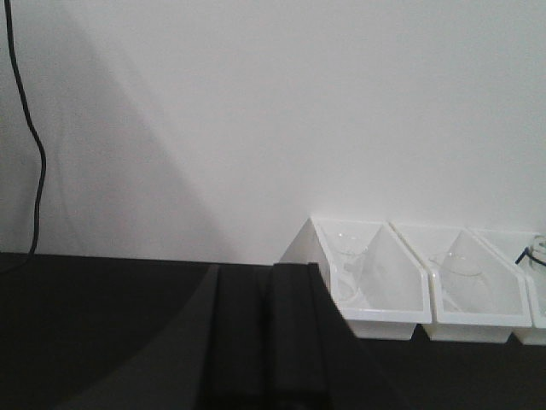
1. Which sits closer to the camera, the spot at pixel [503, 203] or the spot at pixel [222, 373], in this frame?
spot at pixel [222, 373]
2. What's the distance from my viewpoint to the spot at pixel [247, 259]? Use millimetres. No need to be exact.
830
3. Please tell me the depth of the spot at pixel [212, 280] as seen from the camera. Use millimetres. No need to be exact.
105
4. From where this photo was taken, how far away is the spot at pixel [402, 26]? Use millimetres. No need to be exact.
691
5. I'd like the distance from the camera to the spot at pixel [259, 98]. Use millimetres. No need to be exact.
717
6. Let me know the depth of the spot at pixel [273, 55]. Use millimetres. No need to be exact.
694
